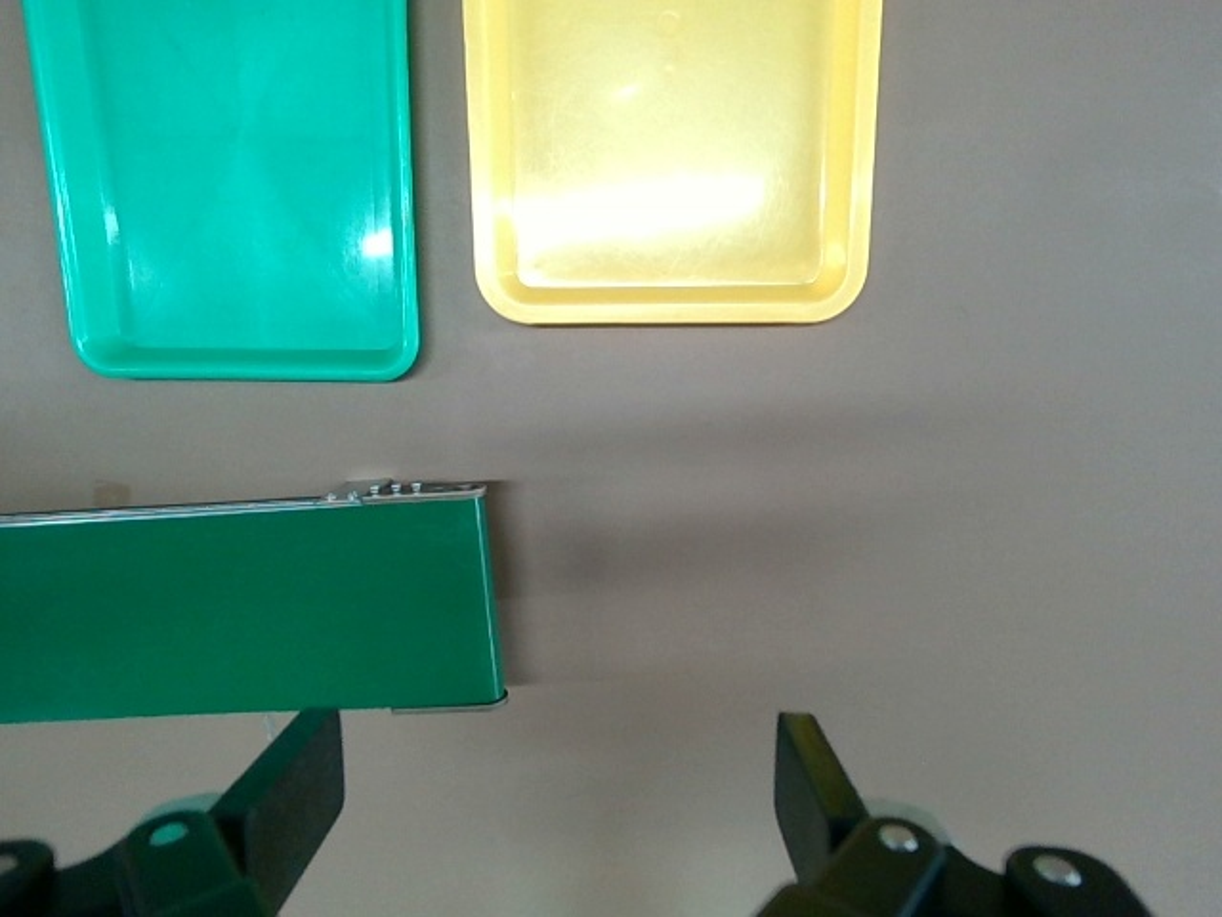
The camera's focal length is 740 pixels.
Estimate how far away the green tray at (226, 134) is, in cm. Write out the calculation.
Actual span ≈ 25.2 cm
Edge pixels: (50, 190), (409, 190)
Span in the image = 409 - 50 = 359 px
Depth = focal length · actual span / span in the image = 740 · 25.2 / 359 = 51.9 cm
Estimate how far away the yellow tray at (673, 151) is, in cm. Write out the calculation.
Actual span ≈ 26.3 cm
Edge pixels: (472, 162), (871, 162)
Span in the image = 871 - 472 = 399 px
Depth = focal length · actual span / span in the image = 740 · 26.3 / 399 = 48.8 cm
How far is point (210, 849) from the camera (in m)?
0.103
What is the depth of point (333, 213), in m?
0.525
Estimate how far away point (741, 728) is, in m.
0.598
